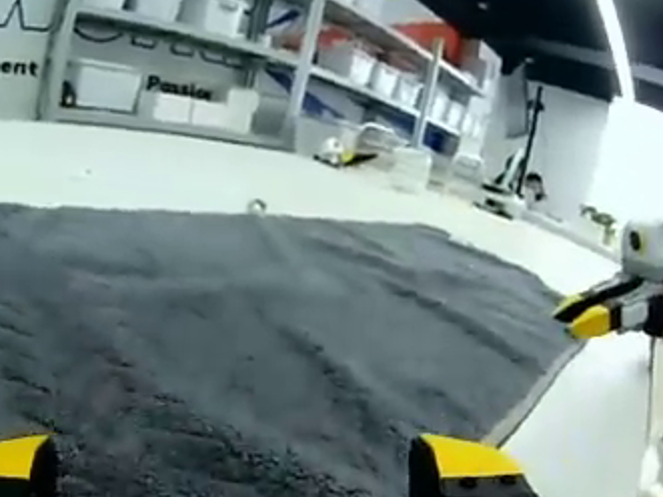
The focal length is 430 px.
depth from camera for the point at <477, 145>
Options: 515.4 centimetres | 1112.1 centimetres

515.4 centimetres

depth from camera for the grey towel at pixel <183, 379>
Options: 15.9 centimetres | 23.9 centimetres

15.9 centimetres

depth from camera for the point at <61, 17>
Options: 185.5 centimetres | 73.5 centimetres | 46.3 centimetres | 116.8 centimetres

185.5 centimetres

depth from camera for the point at <265, 431>
Options: 10.4 centimetres | 14.7 centimetres

14.7 centimetres

depth from camera for the point at <241, 183>
Options: 64.8 centimetres | 36.9 centimetres

64.8 centimetres

depth from camera for the point at <521, 293>
Options: 48.4 centimetres | 92.2 centimetres

48.4 centimetres

Along the viewing direction, how far away is the point at <477, 27>?
Options: 705.0 centimetres | 1074.6 centimetres | 462.5 centimetres | 1638.2 centimetres

462.5 centimetres

